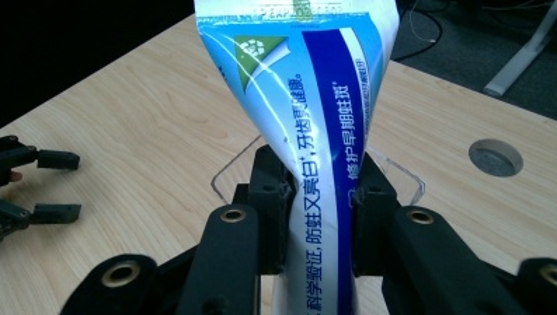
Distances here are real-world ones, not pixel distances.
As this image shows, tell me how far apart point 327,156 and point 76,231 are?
1.138 feet

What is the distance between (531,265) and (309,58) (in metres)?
0.07

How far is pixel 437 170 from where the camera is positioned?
1.015 ft

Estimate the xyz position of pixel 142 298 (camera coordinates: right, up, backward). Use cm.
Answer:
(-2.4, -2.5, -5.4)

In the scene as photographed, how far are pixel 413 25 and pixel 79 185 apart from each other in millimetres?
1649

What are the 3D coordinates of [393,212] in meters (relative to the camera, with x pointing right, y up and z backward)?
(0.029, -0.014, -0.076)

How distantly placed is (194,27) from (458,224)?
20.25 inches

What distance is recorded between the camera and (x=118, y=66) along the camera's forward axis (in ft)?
1.67

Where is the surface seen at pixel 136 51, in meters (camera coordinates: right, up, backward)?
(-0.243, 0.184, -0.528)

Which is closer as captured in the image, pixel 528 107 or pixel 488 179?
pixel 488 179

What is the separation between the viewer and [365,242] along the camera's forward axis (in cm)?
7.8

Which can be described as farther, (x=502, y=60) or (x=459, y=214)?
(x=502, y=60)

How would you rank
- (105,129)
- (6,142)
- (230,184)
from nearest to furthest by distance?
(230,184) → (6,142) → (105,129)

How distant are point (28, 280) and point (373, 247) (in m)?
0.36

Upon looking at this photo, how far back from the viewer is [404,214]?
73mm

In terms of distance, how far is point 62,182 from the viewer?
0.37 metres

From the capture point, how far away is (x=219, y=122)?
0.40 meters

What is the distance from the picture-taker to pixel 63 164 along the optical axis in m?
0.37

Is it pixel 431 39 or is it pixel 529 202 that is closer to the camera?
pixel 529 202

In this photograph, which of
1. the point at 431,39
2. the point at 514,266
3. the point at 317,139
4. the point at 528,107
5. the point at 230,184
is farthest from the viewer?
the point at 431,39

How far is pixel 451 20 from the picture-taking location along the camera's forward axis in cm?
152.0

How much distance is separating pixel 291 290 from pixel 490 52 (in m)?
1.65

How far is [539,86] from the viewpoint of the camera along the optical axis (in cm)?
118.3
